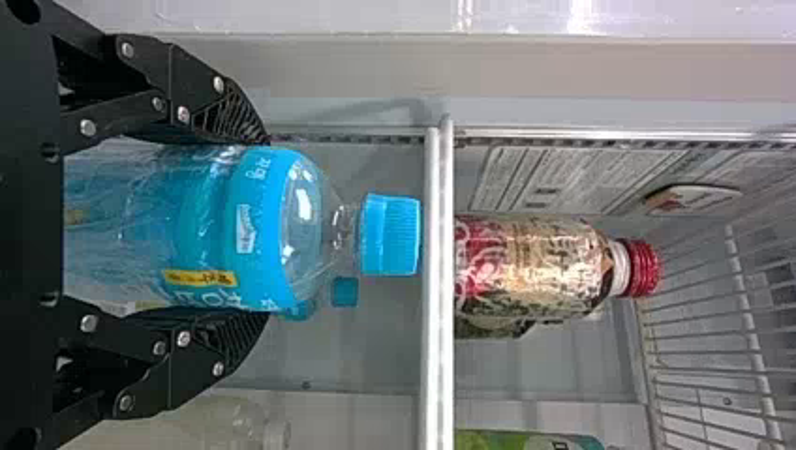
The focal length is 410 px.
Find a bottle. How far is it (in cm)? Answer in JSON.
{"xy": [543, 267], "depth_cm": 23.1}
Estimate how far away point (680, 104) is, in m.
0.238
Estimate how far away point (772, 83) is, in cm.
21.9
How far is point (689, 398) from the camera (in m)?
0.439
